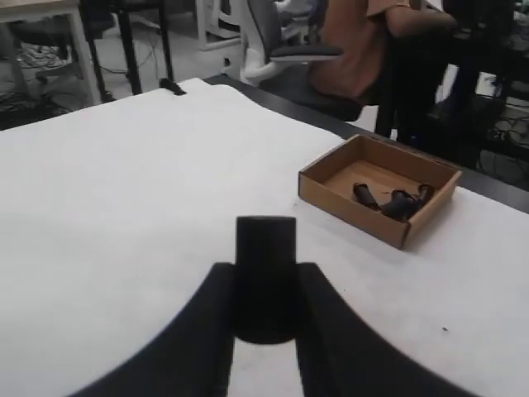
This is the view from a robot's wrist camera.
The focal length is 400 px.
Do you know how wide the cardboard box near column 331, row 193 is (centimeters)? 16.1 centimeters
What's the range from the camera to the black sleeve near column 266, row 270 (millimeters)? 108 millimeters
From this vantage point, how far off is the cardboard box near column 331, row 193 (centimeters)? 49.8 centimeters
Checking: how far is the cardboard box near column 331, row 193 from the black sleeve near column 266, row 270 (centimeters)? 39.8 centimeters
